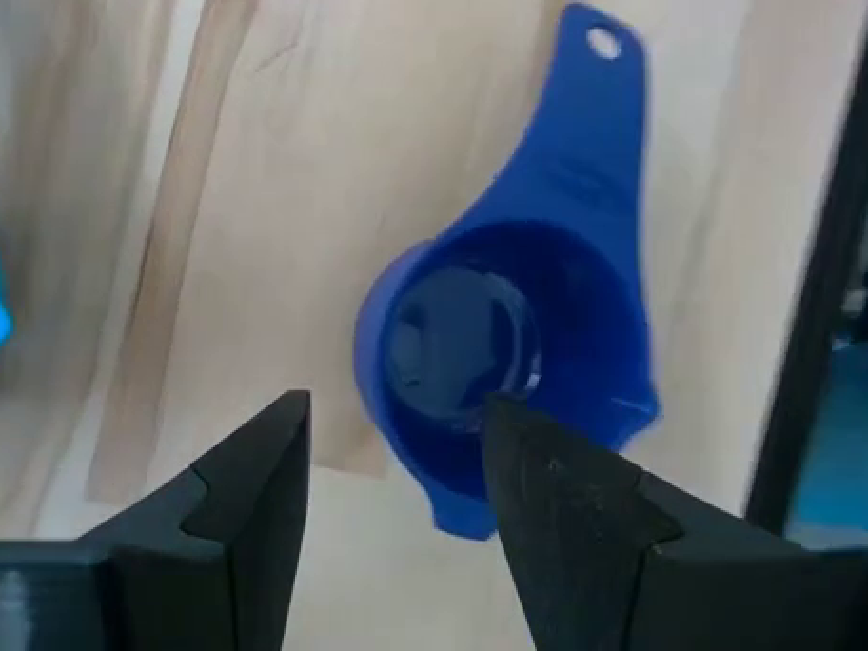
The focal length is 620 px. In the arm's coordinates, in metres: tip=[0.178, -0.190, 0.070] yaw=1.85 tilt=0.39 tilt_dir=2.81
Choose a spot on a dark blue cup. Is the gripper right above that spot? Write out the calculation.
Dark blue cup: pixel (503, 311)
Going straight down, the gripper lands at: (318, 366)
Error right in the picture: about 0.055 m
Error up in the picture: about 0.017 m
Picture right, in the arm's axes = (cos(yaw), sin(yaw)) = (cos(1.85), sin(1.85)) = (-0.276, 0.961)
Picture up, in the arm's axes = (-sin(yaw), cos(yaw)) = (-0.961, -0.276)
Move = error right * picture right + error up * picture up = 0.055 * (-0.276, 0.961) + 0.017 * (-0.961, -0.276) = (-0.032, 0.048) m
Target = tip + move = (0.178, -0.190) + (-0.032, 0.048) = (0.146, -0.142) m
Length of the move = sqrt((-0.032)^2 + 0.048^2) = 0.058 m
Lined up (within 0.02 m)? 0.058 >= 0.02, so no
